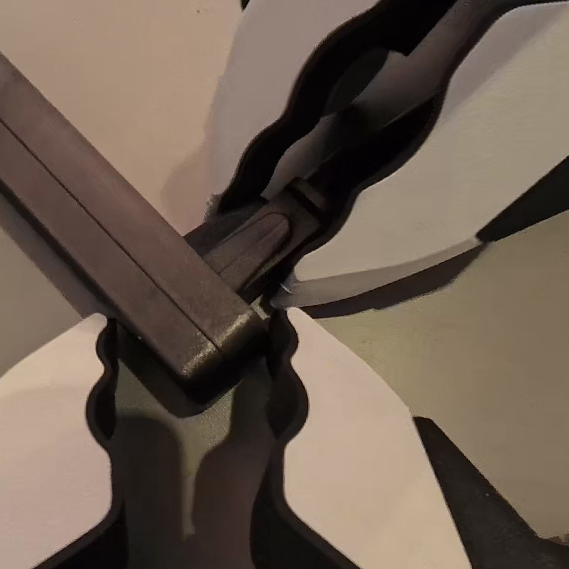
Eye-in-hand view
**Which one is deeper in the image, the power strip at pixel <83, 196> or the spot at <28, 396>? Return JSON.**
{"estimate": "power strip at pixel <83, 196>"}

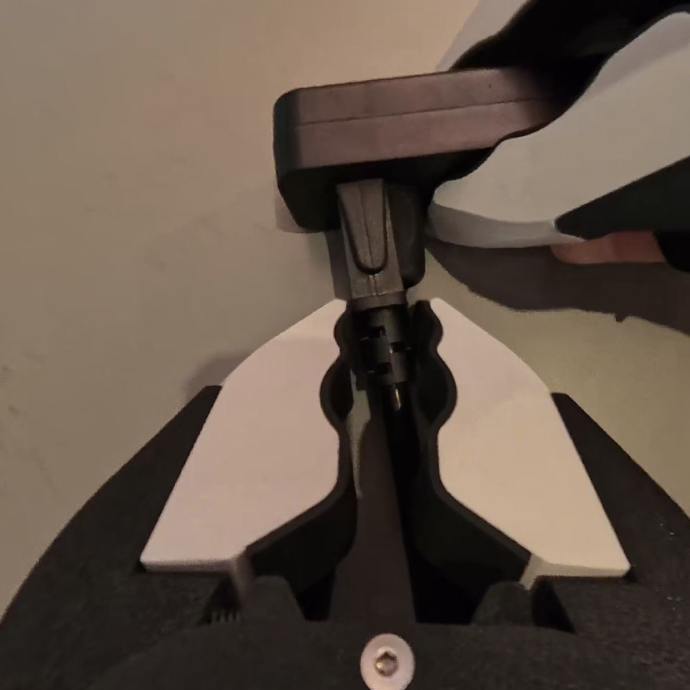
**Which one is deeper in the image, the flat black power block at pixel <396, 126> or the spot at <153, 535>? Return JSON.**
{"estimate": "flat black power block at pixel <396, 126>"}

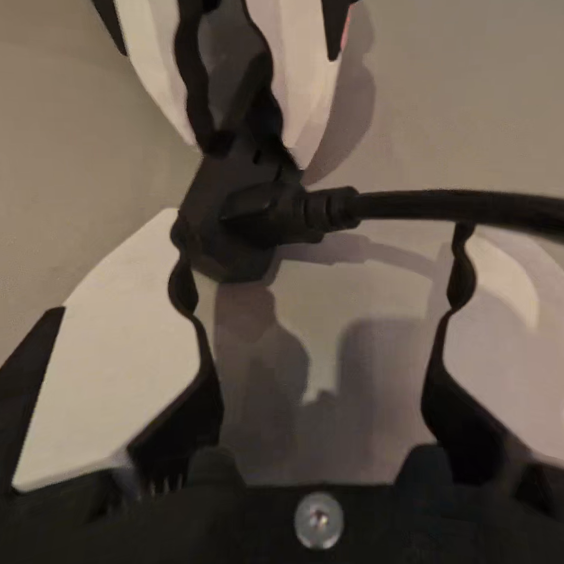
**Which one is deeper in the image, the plug at pixel <253, 235> or the spot at <531, 451>? Return JSON.**
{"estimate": "plug at pixel <253, 235>"}

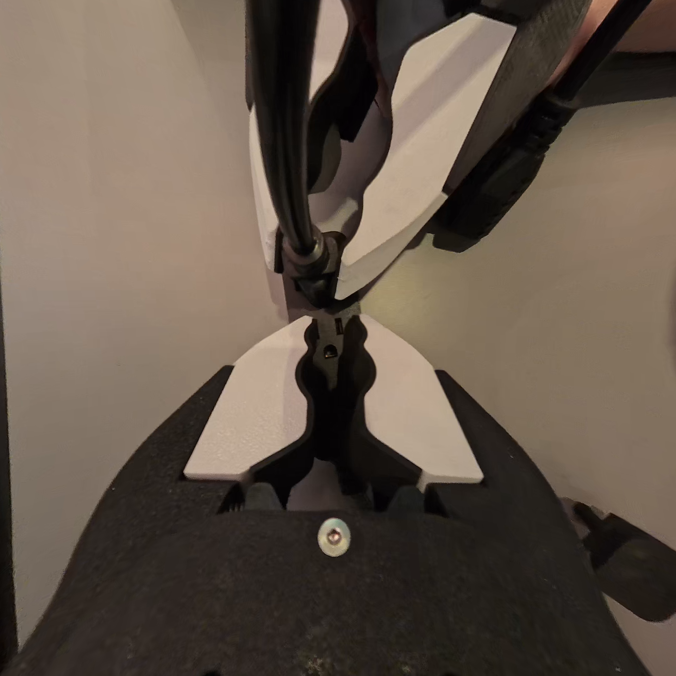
**Which one is deeper in the image, the black plug at pixel <314, 267> or the grey power strip at pixel <331, 351>? Return JSON.**
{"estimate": "grey power strip"}

